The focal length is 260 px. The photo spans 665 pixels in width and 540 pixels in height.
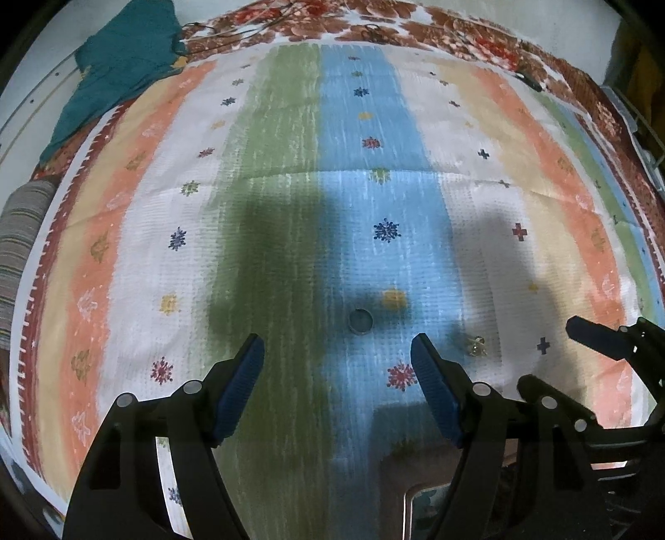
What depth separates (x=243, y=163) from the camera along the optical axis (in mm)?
232

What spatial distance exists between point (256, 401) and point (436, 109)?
389mm

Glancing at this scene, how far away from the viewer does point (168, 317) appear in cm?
17.4

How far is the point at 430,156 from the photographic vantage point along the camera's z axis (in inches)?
9.49

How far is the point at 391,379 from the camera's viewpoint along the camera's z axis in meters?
0.17

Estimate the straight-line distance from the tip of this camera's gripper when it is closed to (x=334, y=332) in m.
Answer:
0.05

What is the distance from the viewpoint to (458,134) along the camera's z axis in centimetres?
25.9

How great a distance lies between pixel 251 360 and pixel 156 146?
33.3cm

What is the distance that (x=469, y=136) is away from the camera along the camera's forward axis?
25.9cm

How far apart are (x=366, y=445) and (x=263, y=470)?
0.07 metres

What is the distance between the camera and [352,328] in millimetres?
179

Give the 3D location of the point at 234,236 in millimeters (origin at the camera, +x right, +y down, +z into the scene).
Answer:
(-86, -31, 201)

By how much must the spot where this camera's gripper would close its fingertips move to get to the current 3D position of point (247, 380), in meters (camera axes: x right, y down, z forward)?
(-0.037, 0.009, -0.035)

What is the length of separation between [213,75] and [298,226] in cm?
38.9

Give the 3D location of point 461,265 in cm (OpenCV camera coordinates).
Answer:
(10.5, -0.8, 19.8)

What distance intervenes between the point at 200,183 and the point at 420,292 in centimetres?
23.2

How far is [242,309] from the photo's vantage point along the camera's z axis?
0.18m

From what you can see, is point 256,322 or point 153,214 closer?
point 256,322

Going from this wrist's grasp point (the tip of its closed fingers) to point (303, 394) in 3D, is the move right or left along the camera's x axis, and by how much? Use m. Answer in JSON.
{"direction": "left", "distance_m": 0.022}

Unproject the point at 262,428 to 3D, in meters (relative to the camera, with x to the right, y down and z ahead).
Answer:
(-0.051, 0.106, 0.147)

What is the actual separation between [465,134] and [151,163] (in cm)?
39.9

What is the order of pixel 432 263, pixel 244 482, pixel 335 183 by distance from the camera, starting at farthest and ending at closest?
pixel 335 183, pixel 432 263, pixel 244 482

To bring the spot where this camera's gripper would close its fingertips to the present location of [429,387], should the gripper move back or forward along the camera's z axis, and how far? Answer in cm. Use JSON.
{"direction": "back", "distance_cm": 4.0}

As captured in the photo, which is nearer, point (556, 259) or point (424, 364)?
point (424, 364)

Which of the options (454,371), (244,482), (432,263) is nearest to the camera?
(454,371)

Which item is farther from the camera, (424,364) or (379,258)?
(379,258)

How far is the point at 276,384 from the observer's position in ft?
0.53
